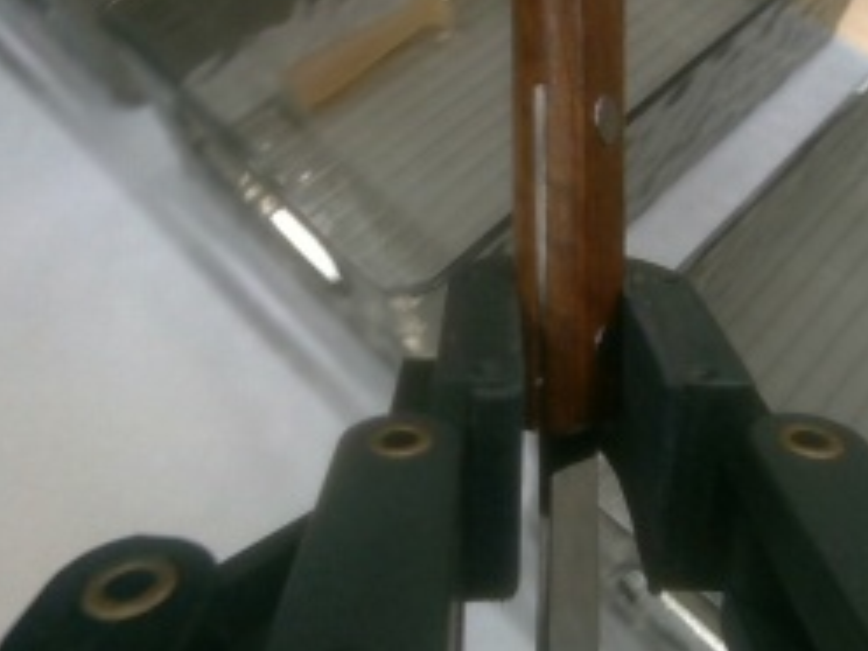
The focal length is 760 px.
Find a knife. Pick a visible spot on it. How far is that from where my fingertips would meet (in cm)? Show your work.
Where the fingertips would meet: pixel (556, 310), depth ≈ 11.2 cm
Knife: pixel (568, 110), depth ≈ 7.4 cm
Forward = object depth - fingertip depth = 7.4 - 11.2 = -3.8 cm
Right of the fingertips ≈ -0.2 cm
Down from the fingertips ≈ -2.2 cm
Distance = √(forward² + right² + down²) = √((-3.8)² + (-0.2)² + (-2.2)²) = 4.4 cm
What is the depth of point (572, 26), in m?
0.07
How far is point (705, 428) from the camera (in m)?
0.07
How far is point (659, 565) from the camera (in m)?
0.07
